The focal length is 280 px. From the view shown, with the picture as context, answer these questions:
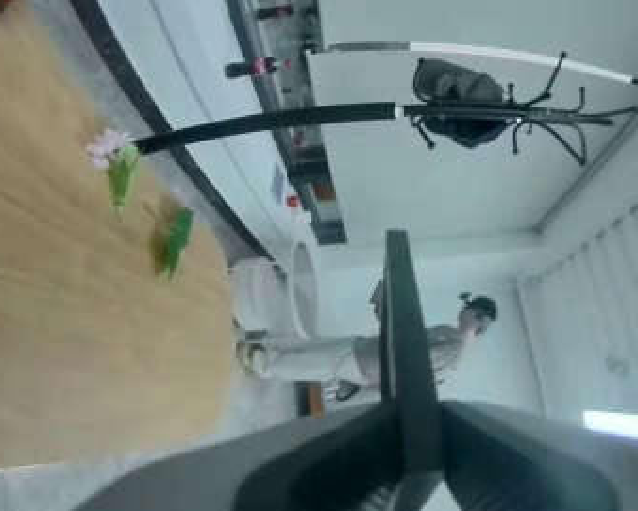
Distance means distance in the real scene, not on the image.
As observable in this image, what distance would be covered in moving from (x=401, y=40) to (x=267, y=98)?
2.316 ft

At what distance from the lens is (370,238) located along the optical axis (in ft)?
7.85

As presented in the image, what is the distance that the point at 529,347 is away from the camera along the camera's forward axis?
2.61m

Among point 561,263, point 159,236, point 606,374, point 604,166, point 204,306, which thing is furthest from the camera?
point 561,263

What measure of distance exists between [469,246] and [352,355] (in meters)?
1.53

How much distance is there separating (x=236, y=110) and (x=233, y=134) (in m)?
0.45

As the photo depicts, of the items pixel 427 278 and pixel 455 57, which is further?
pixel 427 278

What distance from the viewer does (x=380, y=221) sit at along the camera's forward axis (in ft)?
7.08

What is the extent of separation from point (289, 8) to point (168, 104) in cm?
77.9

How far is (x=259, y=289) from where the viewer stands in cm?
170.3

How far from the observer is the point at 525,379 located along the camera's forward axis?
8.164 feet

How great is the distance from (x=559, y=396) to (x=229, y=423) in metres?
3.31

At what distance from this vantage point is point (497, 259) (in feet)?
7.73

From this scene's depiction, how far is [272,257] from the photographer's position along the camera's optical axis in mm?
2293

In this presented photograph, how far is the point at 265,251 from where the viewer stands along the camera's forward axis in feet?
7.22

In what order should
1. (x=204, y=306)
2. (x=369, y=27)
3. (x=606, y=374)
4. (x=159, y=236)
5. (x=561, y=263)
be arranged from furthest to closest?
(x=561, y=263), (x=606, y=374), (x=369, y=27), (x=204, y=306), (x=159, y=236)

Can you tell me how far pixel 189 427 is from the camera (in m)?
0.56

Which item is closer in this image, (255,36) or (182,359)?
(182,359)

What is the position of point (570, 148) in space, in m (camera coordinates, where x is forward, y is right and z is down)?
(0.578, 0.711, -0.336)

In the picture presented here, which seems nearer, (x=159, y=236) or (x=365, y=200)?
(x=159, y=236)

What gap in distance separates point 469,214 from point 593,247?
127.5 centimetres

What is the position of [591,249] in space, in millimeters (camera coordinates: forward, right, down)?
(1749, 2396, -65)

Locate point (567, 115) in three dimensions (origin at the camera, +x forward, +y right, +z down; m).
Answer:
(0.607, 0.745, -0.467)
